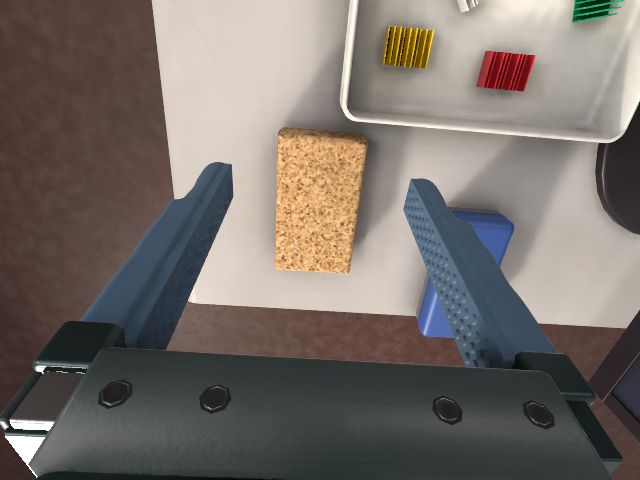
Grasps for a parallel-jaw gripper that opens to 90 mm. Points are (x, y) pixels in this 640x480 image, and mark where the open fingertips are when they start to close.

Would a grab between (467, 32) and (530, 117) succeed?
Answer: No

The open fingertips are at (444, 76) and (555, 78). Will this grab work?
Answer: Yes

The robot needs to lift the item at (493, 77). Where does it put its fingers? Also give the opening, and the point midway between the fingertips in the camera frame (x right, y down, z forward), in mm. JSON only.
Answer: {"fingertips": [[500, 101], [506, 35]], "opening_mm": 41, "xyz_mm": [126, -117, 245]}

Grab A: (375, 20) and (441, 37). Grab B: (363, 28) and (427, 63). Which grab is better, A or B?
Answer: A

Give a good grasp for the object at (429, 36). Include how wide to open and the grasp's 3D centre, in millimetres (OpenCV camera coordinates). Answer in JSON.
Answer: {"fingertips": [[398, 83], [411, 7]], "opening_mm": 45, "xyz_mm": [56, -128, 238]}

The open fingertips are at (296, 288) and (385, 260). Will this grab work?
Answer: No

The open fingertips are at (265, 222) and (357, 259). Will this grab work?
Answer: Yes

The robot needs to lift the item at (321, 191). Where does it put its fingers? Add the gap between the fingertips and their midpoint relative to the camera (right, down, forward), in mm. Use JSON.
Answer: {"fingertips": [[264, 196], [368, 202]], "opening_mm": 83, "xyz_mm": [-2, -32, 287]}

